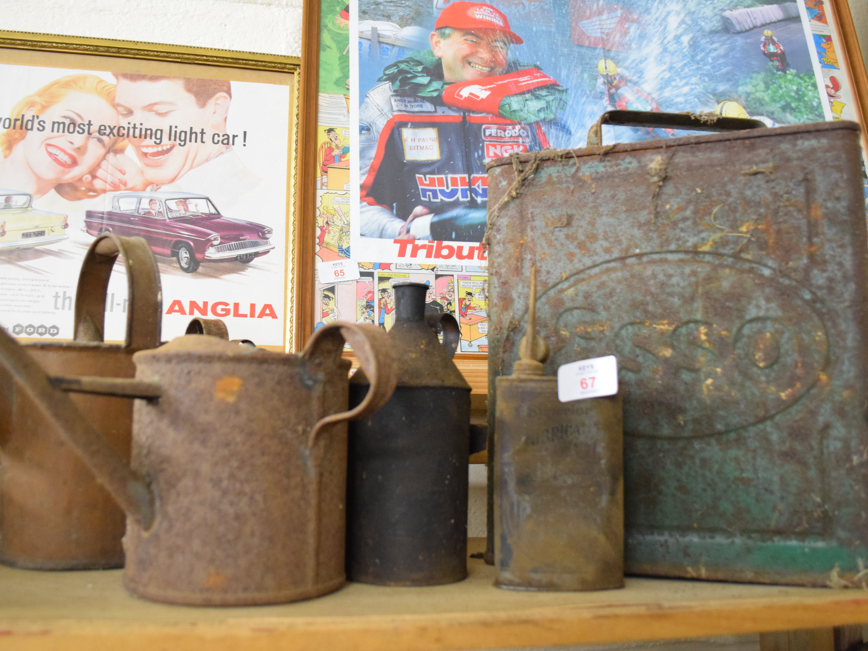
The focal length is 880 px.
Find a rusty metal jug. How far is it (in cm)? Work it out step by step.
Pixel: (412, 460)
Edges: (400, 585), (424, 284)
Span in pixels = √((424 − 400)² + (585 − 284)²) = 302 px
True span ≈ 19.3 cm
Depth = focal length × true span ÷ span in pixels = 880 × 19.3 ÷ 302 = 56.2 cm
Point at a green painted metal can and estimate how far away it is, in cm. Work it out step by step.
Pixel: (709, 339)
Edges: (626, 115), (825, 584)
Span in pixels = √((825 − 626)² + (584 − 115)²) = 509 px
True span ≈ 32.7 cm
Depth = focal length × true span ÷ span in pixels = 880 × 32.7 ÷ 509 = 56.5 cm
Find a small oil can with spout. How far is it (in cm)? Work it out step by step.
Pixel: (556, 478)
Edges: (531, 270), (568, 590)
Span in pixels = √((568 − 531)² + (590 − 270)²) = 322 px
True span ≈ 19.4 cm
Depth = focal length × true span ÷ span in pixels = 880 × 19.4 ÷ 322 = 53.0 cm
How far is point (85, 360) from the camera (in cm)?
59.1
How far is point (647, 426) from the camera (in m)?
0.575
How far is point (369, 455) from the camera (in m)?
0.569
